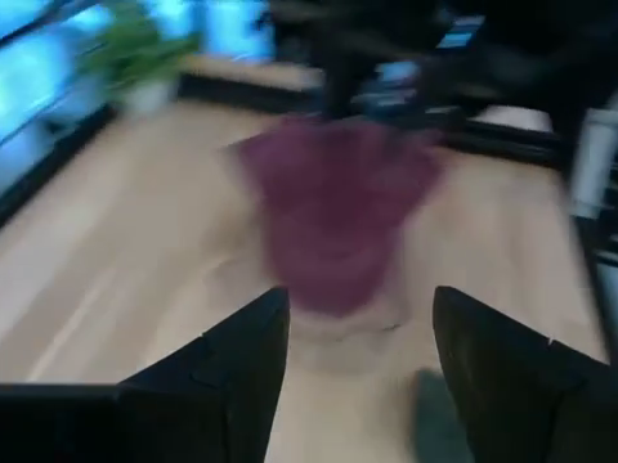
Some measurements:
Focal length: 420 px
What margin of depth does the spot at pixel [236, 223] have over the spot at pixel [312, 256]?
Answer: around 148mm
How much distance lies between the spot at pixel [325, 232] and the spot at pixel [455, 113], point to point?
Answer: around 156mm
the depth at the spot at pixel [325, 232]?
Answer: around 388mm
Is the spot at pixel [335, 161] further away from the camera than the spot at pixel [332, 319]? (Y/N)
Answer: N
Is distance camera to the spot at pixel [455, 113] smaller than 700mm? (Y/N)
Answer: Y
